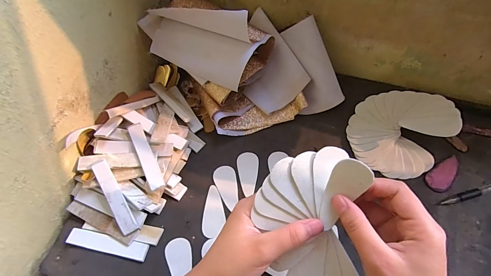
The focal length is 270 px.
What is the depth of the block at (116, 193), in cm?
35.9
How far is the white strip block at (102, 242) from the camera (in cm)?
34.6
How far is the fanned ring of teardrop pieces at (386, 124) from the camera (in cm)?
38.6
